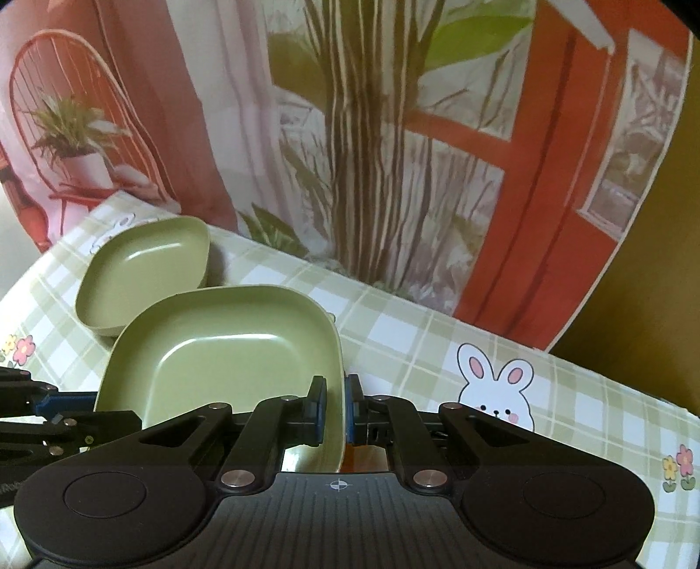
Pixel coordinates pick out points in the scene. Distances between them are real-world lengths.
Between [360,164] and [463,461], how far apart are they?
24.8 centimetres

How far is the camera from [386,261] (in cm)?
33.8

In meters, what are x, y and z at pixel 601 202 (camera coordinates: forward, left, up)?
(0.170, -0.190, 0.076)

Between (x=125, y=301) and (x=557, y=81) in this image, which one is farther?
(x=125, y=301)

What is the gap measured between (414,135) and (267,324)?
0.172m

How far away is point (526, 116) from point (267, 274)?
10.64 inches

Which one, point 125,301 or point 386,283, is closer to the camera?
point 125,301

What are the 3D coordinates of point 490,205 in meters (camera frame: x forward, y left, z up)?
(0.225, -0.117, 0.079)

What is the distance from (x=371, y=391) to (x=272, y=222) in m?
0.240

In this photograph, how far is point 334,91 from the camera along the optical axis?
0.212 meters

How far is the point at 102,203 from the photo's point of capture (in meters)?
0.427

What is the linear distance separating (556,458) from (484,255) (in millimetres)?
232

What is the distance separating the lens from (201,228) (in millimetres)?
318

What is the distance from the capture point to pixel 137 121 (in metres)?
0.305

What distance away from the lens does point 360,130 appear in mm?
232

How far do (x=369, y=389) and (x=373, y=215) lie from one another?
16.1cm

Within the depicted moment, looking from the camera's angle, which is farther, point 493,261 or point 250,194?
point 250,194

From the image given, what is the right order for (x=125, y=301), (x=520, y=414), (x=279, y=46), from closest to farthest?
1. (x=279, y=46)
2. (x=520, y=414)
3. (x=125, y=301)

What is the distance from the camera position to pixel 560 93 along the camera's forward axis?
0.136m

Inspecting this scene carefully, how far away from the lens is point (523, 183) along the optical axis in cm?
19.8

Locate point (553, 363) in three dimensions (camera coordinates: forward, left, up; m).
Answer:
(0.262, -0.205, -0.054)

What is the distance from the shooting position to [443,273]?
304 millimetres

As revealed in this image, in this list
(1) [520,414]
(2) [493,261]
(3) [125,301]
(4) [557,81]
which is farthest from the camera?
(3) [125,301]
